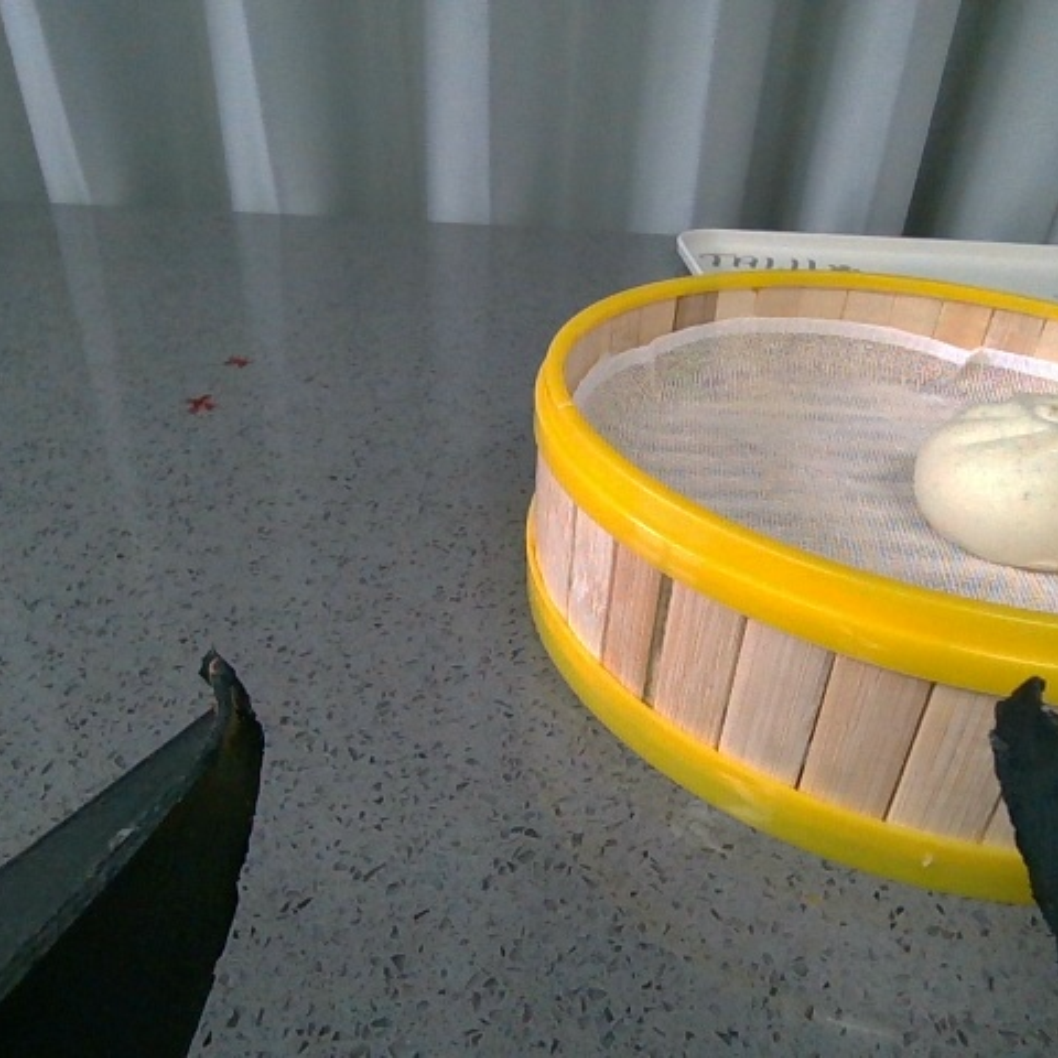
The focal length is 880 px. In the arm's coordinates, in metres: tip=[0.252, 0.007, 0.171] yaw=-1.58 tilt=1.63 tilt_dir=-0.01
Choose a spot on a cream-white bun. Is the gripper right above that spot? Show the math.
Cream-white bun: pixel (1023, 479)
Going straight down, the gripper lands: below the image
Error right in the image ≈ 0.118 m
Error up in the image ≈ 0.130 m
Image right, in the arm's axes = (cos(yaw), sin(yaw)) = (cos(-1.58), sin(-1.58)) = (-0.009, -1.000)
Image up, in the arm's axes = (-sin(yaw), cos(yaw)) = (1.000, -0.009)
Move = error right * image right + error up * image up = 0.118 * (-0.009, -1.000) + 0.130 * (1.000, -0.009) = (0.129, -0.119) m
Target = tip + move = (0.252, 0.007) + (0.129, -0.119) = (0.381, -0.112) m
Distance to move = sqrt(0.129^2 + (-0.119)^2) = 0.176 m
Lined up (within 0.02 m)? 0.176 >= 0.02, so no
